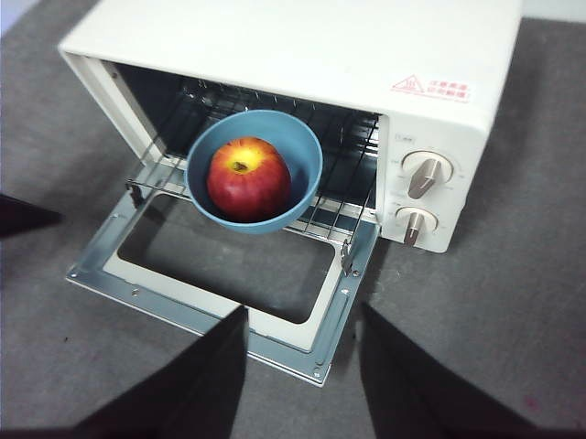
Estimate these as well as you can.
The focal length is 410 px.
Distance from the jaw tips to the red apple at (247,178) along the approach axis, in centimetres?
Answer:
About 22 cm along the axis.
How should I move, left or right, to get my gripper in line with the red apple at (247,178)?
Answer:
Left, as far as I can tell.
